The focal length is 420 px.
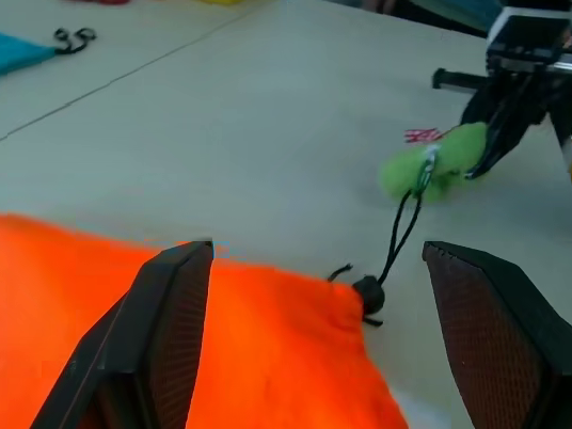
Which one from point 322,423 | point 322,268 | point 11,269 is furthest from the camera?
point 322,268

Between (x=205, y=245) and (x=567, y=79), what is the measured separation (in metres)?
0.265

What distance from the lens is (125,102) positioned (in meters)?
0.343

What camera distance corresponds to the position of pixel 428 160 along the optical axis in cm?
25.3

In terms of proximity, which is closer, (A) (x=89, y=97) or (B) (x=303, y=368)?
(B) (x=303, y=368)

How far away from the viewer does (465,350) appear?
8.2 centimetres

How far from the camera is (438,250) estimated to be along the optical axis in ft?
0.330

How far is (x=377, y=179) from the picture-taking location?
0.991 ft

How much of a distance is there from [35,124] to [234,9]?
0.404 m

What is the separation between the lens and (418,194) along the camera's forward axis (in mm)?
264

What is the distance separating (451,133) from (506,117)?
3.4 centimetres

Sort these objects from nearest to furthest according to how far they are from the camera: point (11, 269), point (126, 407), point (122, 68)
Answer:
point (126, 407) → point (11, 269) → point (122, 68)

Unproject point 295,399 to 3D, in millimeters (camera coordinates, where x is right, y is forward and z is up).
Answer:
(3, 129, -58)

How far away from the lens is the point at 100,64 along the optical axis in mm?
394

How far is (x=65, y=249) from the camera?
0.170 m

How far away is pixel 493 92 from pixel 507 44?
0.029 m

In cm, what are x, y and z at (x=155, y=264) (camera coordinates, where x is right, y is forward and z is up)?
(-2.5, 8.0, -1.0)

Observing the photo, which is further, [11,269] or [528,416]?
[11,269]

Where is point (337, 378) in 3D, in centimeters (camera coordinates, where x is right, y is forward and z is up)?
(1.7, 13.8, -5.4)

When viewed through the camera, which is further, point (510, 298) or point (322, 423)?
point (322, 423)

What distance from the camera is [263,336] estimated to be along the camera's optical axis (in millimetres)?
144

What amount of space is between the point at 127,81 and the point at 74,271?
26.2 centimetres

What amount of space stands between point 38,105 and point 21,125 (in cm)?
3.2
